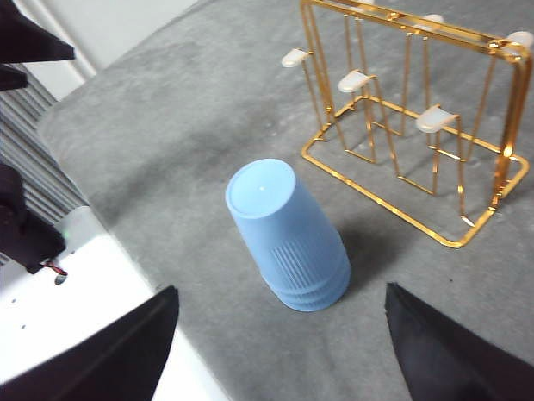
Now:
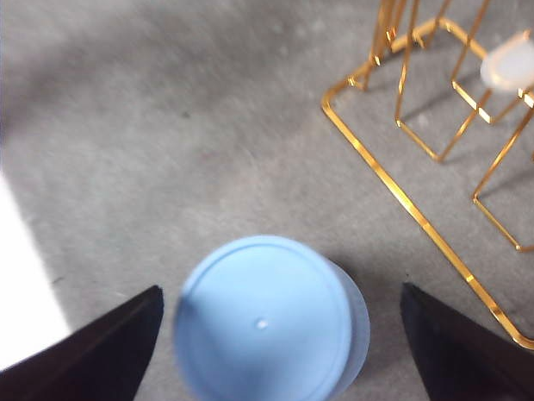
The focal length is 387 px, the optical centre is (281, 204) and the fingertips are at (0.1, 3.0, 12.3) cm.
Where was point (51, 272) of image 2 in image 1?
[154, 283]
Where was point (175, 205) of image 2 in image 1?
[224, 228]
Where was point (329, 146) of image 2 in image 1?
[310, 174]
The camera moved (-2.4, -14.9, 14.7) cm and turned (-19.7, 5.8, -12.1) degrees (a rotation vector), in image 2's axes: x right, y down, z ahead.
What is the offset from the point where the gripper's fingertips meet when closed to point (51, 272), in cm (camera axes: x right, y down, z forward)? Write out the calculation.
Match in image 1: (154, 283)
Lens distortion: small
With the camera's turn undone = (154, 283) rotated by (19.7, -5.8, 12.1) degrees = (109, 116)
Shift in y = 116 - 272 = -156 px
Pixels from centre = 116 - 204 = -88 px
Depth = (focal length × move down - pixels from centre × move ahead) / shift = (387 × (-14.9) - (-88) × 14.7) / (-156) = (-5766.3 - (-1293.6)) / (-156) = -4472.7 / (-156) = 28.7 cm
Right of the camera ≈ -16.9 cm
Down from the camera ≈ 5.1 cm
Offset = (right, down, depth) - fingertips = (-16.9, 5.1, 28.7) - (0.1, 3.0, 12.3) = (-17.0, 2.1, 16.4) cm
If I closed now, would that point be between the fingertips? no
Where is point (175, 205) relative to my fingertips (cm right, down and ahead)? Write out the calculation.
Match in image 1: (224, 228)
Lens distortion: small
With the camera's turn undone = (224, 228) rotated by (19.7, -5.8, 12.1) degrees = (190, 74)
Shift in y = 74 - 205 = -131 px
Pixels from centre = 74 - 204 = -130 px
Depth = (focal length × move down - pixels from centre × move ahead) / shift = (387 × (-14.9) - (-130) × 14.7) / (-131) = (-5766.3 - (-1911)) / (-131) = -3855.3 / (-131) = 29.4 cm
Right of the camera = (x - centre x) × depth / focal length = (175 - 281) × 29.4 / 387 = -8.1 cm
Down from the camera = (y - centre y) × depth / focal length = (205 - 204) × 29.4 / 387 = 0.1 cm
Offset = (right, down, depth) - fingertips = (-8.1, 0.1, 29.4) - (0.1, 3.0, 12.3) = (-8.2, -2.9, 17.1) cm
If I closed now, would that point be between the fingertips? no
